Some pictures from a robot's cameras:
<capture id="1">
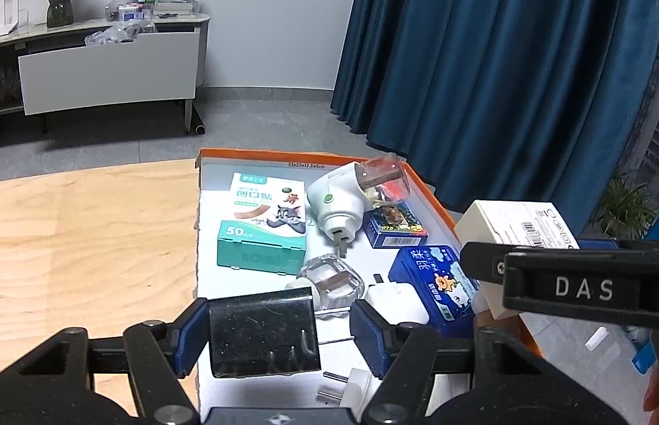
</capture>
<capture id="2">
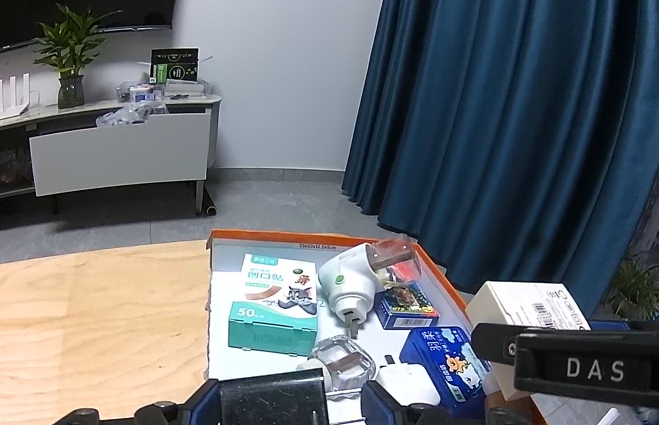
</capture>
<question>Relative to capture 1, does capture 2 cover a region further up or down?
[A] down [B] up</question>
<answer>B</answer>
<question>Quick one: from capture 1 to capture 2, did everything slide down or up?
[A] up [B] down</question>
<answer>B</answer>
